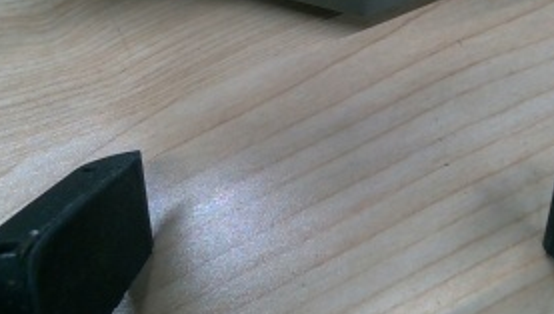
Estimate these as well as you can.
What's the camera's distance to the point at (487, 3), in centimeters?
Depth: 12.6 cm.
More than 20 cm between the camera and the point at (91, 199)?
no
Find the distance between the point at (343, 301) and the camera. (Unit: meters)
Depth: 0.093 m.
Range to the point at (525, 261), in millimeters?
Looks like 94 mm.
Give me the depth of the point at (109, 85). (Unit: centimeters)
12.0 cm from the camera.
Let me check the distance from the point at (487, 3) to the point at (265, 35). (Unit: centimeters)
The distance is about 6.8 cm.
